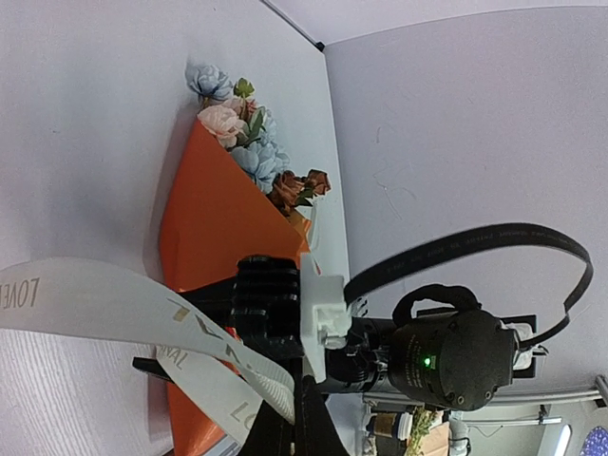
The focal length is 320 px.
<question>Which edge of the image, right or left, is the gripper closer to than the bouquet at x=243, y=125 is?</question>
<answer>Right</answer>
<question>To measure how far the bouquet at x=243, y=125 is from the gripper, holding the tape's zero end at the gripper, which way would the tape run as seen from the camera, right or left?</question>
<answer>Left</answer>
